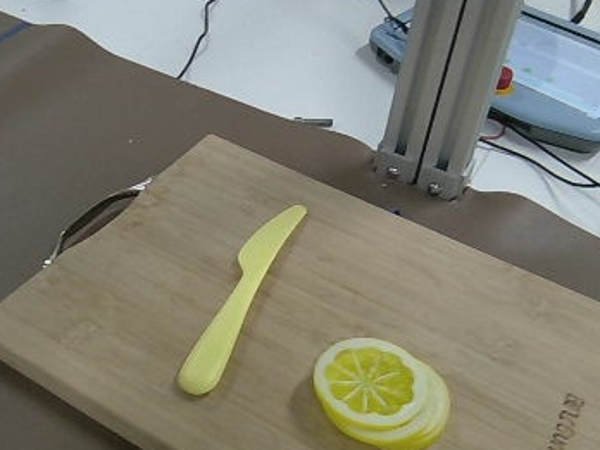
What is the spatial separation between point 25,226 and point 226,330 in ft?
0.569

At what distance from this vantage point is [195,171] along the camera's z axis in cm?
56.3

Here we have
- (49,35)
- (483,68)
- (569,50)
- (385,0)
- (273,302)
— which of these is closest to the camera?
(273,302)

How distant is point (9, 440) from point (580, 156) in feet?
2.123

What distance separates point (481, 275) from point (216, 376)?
19.2 centimetres

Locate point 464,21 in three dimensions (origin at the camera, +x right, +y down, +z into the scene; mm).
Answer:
(103, -127, 510)

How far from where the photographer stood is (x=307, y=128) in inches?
25.29

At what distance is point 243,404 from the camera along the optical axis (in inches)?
16.43

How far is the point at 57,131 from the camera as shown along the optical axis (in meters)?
0.609

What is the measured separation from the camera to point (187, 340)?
1.462 feet

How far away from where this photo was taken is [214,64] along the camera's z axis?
916mm

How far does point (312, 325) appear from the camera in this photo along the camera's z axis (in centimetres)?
46.5

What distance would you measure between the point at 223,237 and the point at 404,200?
144 mm

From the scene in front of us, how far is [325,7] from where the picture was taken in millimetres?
1055

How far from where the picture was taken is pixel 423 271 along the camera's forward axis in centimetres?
51.1

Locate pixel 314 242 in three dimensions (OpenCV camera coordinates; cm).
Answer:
(0.9, 1.1, 52.1)

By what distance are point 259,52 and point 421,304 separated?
1.775 feet

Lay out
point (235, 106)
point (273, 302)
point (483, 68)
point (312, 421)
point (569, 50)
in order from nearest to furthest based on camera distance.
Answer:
1. point (312, 421)
2. point (273, 302)
3. point (483, 68)
4. point (235, 106)
5. point (569, 50)

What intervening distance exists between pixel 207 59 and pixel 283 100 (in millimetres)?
117

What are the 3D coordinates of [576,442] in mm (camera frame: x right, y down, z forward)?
(145, 115, 424)

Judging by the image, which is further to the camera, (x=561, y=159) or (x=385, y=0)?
(x=385, y=0)

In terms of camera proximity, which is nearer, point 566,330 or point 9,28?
point 566,330

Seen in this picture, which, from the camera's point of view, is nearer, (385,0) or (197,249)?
(197,249)
